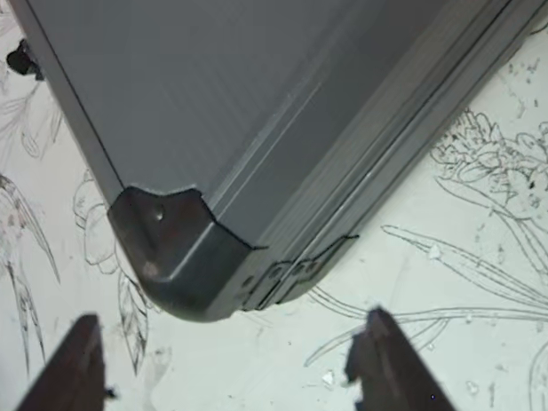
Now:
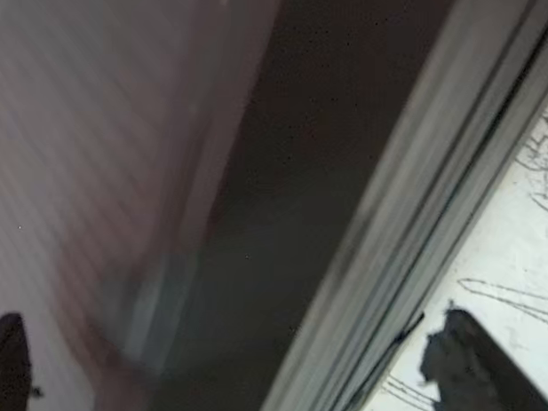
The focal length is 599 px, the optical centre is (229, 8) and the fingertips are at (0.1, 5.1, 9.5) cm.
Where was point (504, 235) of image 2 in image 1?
[415, 199]
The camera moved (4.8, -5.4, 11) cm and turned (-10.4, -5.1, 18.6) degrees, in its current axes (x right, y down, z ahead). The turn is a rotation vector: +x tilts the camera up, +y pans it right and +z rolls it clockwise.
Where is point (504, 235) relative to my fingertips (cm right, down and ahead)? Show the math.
Same point in image 1: (415, 199)
Lens distortion: small
With the camera's turn undone = (415, 199) rotated by (10.4, 5.1, -18.6) degrees = (502, 14)
Parallax in y = 14 - 235 = -221 px
Pixels from centre = 14 - 8 = 6 px
Depth = (focal length * move down - pixels from centre * move ahead) / parallax = (599 * (-5.4) - 6 * 11) / (-221) = (-3234.6 - 66) / (-221) = -3300.6 / (-221) = 14.9 cm
Right of the camera ≈ 6.8 cm
Down from the camera ≈ 5.3 cm
Offset = (right, down, depth) - fingertips = (6.8, 5.3, 14.9) - (0.1, 5.1, 9.5) = (6.7, 0.2, 5.4) cm
Would closing now pinch that exact spot? no
